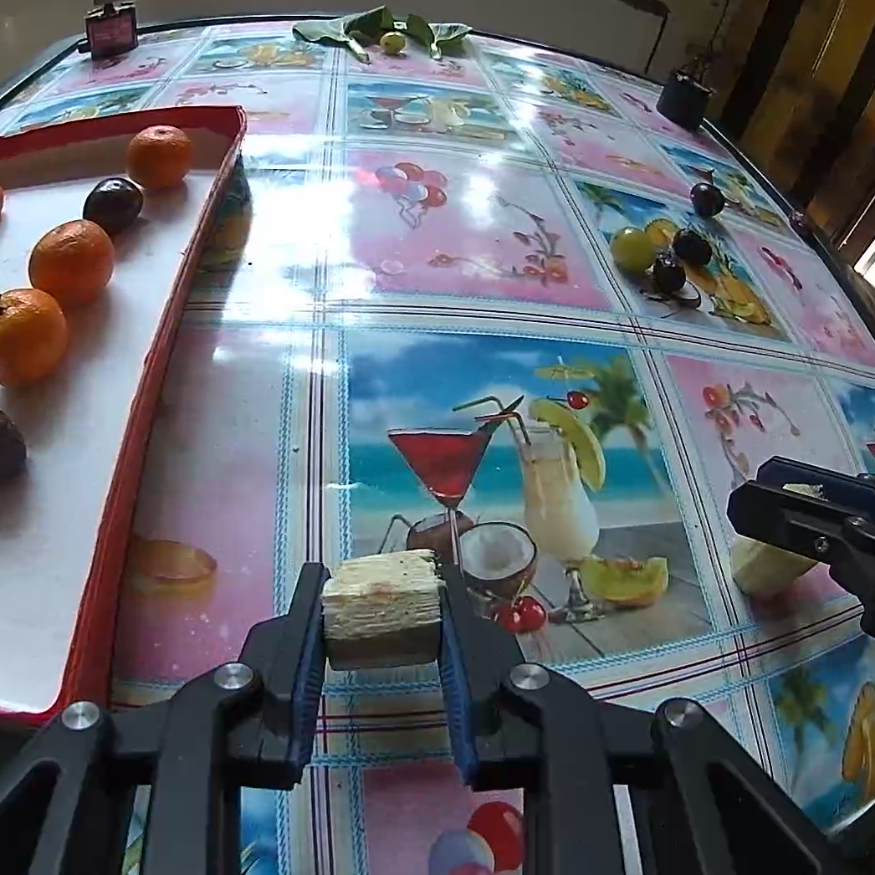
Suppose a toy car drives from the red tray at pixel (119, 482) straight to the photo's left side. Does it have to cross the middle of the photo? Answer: No.
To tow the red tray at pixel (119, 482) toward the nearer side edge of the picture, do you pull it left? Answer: Yes.
